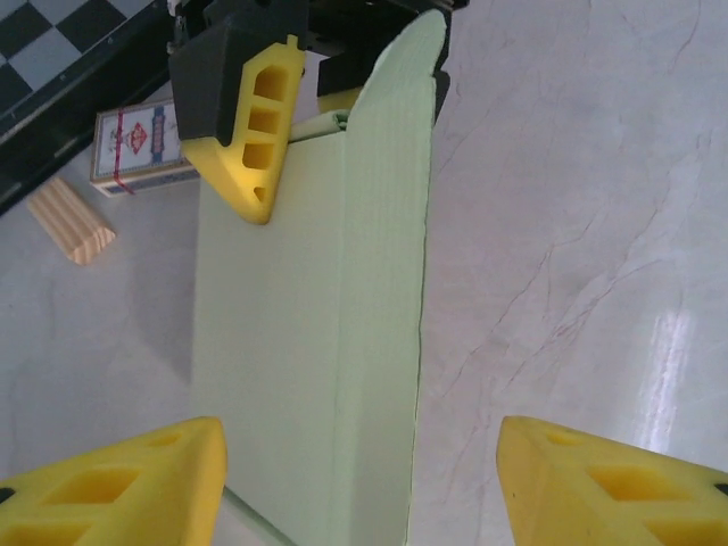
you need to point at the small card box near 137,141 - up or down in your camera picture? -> up
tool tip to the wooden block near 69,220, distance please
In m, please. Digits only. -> 0.279
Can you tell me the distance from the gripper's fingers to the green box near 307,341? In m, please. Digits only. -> 0.051
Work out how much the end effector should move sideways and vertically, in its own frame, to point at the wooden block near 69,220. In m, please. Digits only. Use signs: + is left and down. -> 0.187, 0.022
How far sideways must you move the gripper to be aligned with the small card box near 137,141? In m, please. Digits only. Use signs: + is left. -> 0.147
